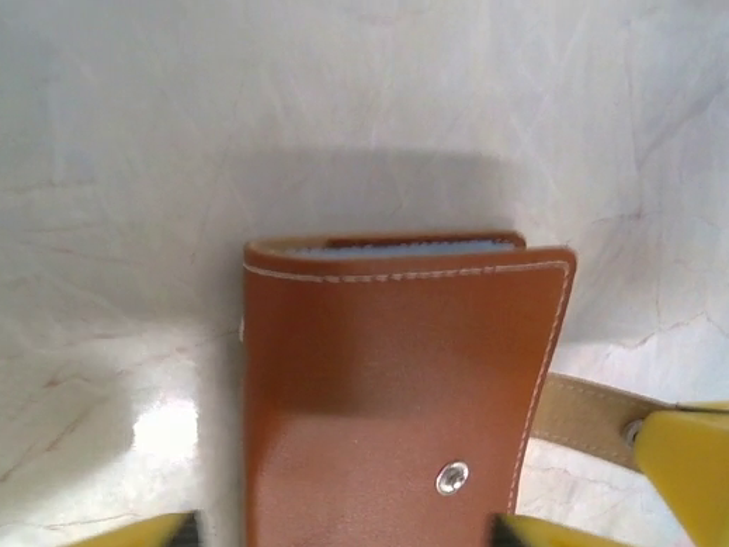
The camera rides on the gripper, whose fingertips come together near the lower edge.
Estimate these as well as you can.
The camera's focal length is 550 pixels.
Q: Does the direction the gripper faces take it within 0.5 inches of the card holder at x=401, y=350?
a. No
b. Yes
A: a
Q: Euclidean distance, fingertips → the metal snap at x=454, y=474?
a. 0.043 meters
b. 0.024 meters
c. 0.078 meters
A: a
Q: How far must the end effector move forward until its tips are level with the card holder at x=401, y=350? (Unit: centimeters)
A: 2.4 centimeters
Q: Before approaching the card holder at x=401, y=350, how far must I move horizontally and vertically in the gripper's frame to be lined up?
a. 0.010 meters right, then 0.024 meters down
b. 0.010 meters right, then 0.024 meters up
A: b
